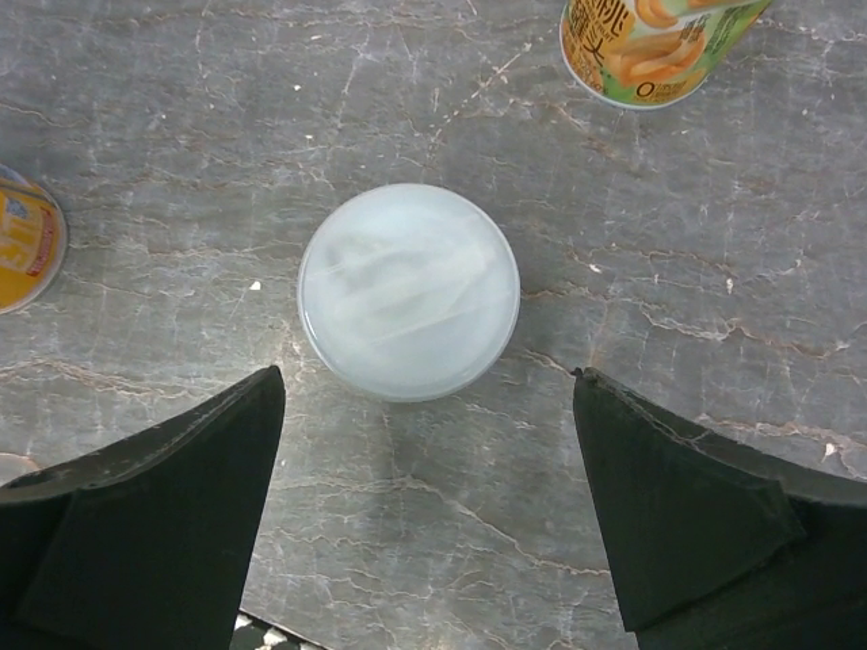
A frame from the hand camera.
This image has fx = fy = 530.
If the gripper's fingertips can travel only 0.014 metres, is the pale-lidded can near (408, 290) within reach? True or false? False.
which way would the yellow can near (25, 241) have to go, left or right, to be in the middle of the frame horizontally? right
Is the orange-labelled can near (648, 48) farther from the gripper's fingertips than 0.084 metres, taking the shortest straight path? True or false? True.
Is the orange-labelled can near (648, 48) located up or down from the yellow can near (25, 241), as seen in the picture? up
